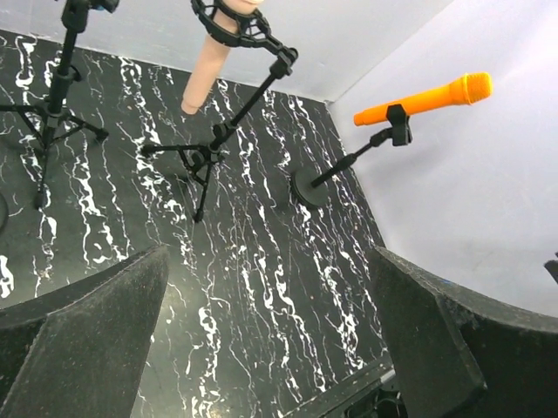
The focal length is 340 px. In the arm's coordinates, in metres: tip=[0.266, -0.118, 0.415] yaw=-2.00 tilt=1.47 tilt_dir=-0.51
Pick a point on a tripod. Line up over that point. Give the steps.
Tripod: pixel (49, 109)
Going straight down, the gripper lands at: (81, 363)
Gap right in the picture ~ -0.134 m
Gap up in the picture ~ 0.271 m
Picture right, in the arm's axes = (cos(yaw), sin(yaw)) = (cos(-2.00), sin(-2.00)) = (-0.416, -0.909)
Picture up, in the arm's axes = (-sin(yaw), cos(yaw)) = (0.909, -0.416)
Move = gap right * picture right + gap up * picture up = -0.134 * (-0.416, -0.909) + 0.271 * (0.909, -0.416) = (0.302, 0.009) m
New position = tip + move = (0.266, -0.118) + (0.302, 0.009) = (0.568, -0.109) m
Length of the move = sqrt(0.302**2 + 0.009**2) = 0.302 m
Lined up already (within 0.02 m)? 0.302 >= 0.02, so no
